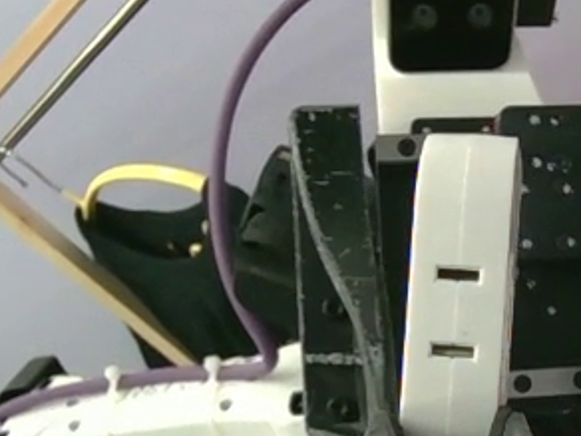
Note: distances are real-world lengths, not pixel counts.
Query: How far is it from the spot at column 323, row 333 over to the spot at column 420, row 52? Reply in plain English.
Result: Best guess: 10.1 cm.
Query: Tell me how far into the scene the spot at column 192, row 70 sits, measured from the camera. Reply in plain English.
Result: Maybe 88.2 cm.
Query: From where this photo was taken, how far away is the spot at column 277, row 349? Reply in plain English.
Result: About 41.9 cm.
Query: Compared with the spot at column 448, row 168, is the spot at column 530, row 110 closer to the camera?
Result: No
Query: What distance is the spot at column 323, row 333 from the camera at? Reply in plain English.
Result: 26.2 cm, roughly.
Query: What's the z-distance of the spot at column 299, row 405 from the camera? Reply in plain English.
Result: Approximately 40.1 cm.
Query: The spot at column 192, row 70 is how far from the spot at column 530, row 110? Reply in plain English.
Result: roughly 63.8 cm
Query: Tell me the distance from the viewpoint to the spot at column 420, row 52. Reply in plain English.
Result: The depth is 29.3 cm.
